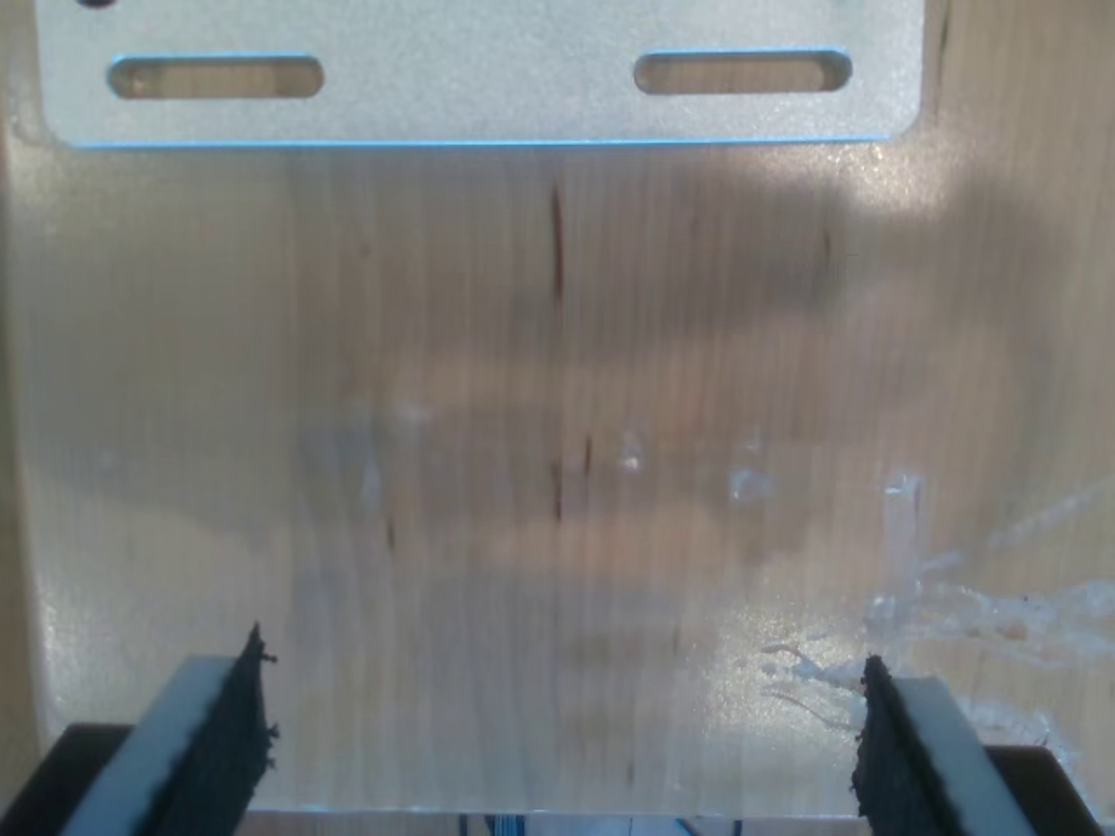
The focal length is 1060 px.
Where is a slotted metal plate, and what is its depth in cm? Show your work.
Location: (479, 79)
Edges: (39, 74), (922, 74)
Size in the image = 922 - 39 = 883 px
Physical size ≈ 13.3 cm
Distance from the camera = focal length · physical size / size in the image = 1060 · 13.3 / 883 = 16.0 cm
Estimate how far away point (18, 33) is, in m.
0.161
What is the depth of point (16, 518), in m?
0.178
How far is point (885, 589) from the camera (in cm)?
18.0
